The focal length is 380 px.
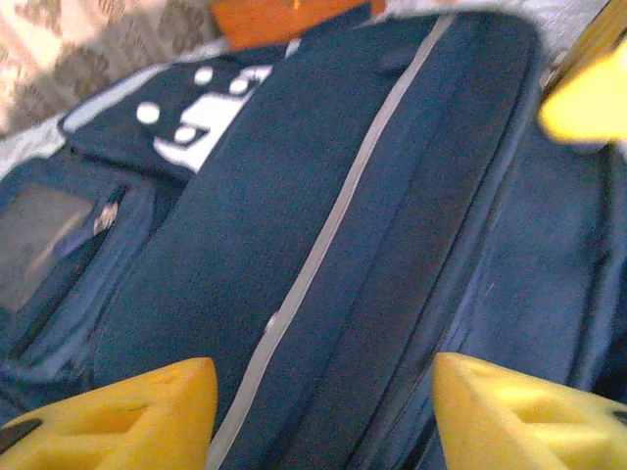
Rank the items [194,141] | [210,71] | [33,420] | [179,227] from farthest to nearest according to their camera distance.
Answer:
[210,71]
[194,141]
[179,227]
[33,420]

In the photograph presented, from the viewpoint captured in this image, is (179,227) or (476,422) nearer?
(476,422)

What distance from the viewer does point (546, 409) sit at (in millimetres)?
71

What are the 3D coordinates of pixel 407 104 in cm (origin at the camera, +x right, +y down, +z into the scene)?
(3.8, -5.6, 16.2)

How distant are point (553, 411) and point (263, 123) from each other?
0.188m

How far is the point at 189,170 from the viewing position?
0.230 m

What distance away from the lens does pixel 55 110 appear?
0.482 meters

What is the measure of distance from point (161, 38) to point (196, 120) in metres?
0.339

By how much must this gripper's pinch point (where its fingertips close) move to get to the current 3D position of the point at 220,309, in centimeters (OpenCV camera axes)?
(-4.3, -0.2, 7.0)

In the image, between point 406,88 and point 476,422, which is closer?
point 476,422

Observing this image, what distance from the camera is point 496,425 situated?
6.1 cm

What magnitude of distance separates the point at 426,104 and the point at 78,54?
48.4 centimetres

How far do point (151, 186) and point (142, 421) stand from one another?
0.639 feet

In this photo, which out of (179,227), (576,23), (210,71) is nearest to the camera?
(179,227)

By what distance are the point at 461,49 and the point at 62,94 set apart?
503 millimetres

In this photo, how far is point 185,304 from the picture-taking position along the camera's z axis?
0.169 m

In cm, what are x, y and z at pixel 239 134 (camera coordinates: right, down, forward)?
(-4.4, -5.7, 21.5)

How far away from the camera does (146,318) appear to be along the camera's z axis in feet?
0.555

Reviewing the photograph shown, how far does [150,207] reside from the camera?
225mm

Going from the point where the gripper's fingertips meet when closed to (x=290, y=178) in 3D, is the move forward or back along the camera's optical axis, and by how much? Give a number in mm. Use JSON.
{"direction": "forward", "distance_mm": 94}

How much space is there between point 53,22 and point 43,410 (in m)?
0.522

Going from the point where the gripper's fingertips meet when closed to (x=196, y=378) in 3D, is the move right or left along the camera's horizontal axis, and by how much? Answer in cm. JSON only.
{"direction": "left", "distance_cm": 2.8}

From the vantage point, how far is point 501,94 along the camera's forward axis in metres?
0.146

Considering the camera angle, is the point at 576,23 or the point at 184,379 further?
the point at 576,23

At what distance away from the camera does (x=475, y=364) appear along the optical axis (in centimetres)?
8.3

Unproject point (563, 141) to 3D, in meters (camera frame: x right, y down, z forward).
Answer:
(0.098, -0.037, 0.149)

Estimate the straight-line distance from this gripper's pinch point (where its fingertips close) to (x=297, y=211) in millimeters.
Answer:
95
